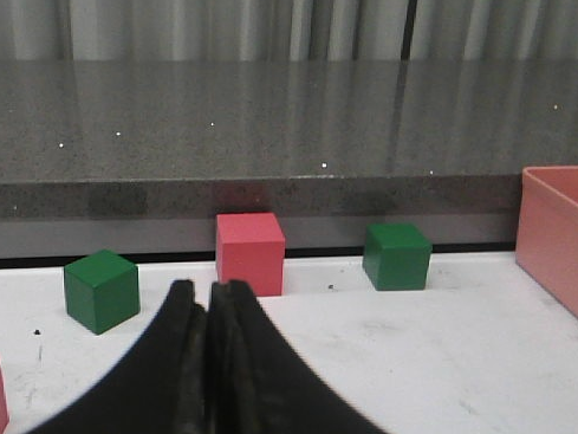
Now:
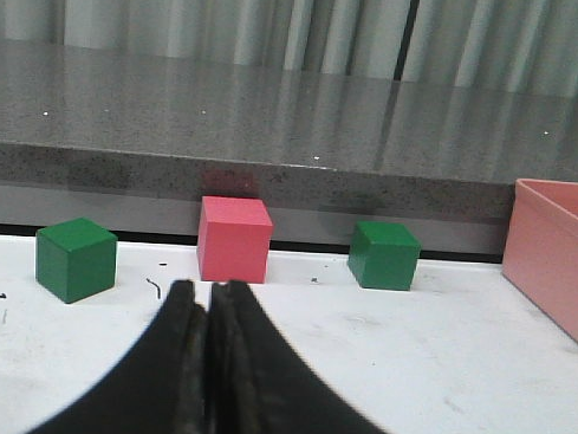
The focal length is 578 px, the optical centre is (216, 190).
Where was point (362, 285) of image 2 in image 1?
[377, 288]
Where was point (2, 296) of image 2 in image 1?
[37, 332]
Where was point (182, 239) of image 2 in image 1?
[200, 256]
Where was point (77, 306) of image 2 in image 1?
[106, 336]
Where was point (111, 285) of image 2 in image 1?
[137, 311]
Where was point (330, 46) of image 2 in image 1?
[335, 33]
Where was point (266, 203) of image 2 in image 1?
[279, 215]
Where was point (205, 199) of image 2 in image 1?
[219, 217]
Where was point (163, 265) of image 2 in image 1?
hidden
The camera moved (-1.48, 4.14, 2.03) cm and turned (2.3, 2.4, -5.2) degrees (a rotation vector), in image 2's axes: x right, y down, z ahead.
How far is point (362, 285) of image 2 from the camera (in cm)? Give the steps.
Match in image 1: (377, 288)
Lens distortion: small
Without the rotation = (377, 288) rotated by (-2.3, -2.4, 5.2) degrees = (342, 324)
Shift in y = 324 - 285 = 39 px
Pixels from centre = 324 - 190 = 134 px
Depth = (focal length * move down - pixels from centre * move ahead) / shift = (578 * 4.14 - 134 * 2.03) / 39 = (2392.92 - 272.02) / 39 = 2120.9 / 39 = 54.4 cm
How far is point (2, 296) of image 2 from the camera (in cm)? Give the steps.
Match in image 1: (37, 332)
Lens distortion: small
Without the rotation = (37, 332) rotated by (-2.3, -2.4, 5.2) degrees = (-5, 341)
Shift in y = 341 - 296 = 45 px
Pixels from centre = 341 - 190 = 151 px
Depth = (focal length * move down - pixels from centre * move ahead) / shift = (578 * 4.14 - 151 * 2.03) / 45 = (2392.92 - 306.53) / 45 = 2086.39 / 45 = 46.4 cm
